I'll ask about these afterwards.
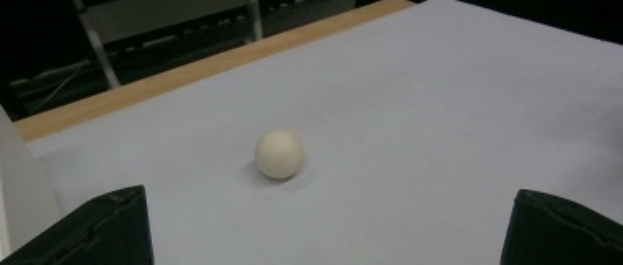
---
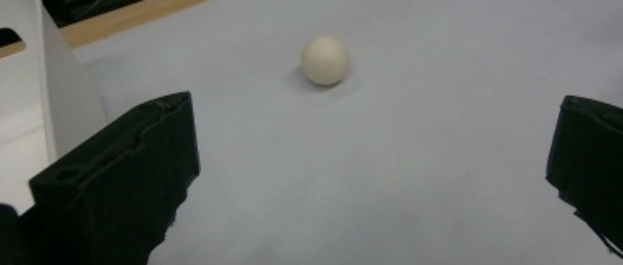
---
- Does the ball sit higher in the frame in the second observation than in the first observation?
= yes
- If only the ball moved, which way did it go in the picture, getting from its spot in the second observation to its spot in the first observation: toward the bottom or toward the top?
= toward the bottom
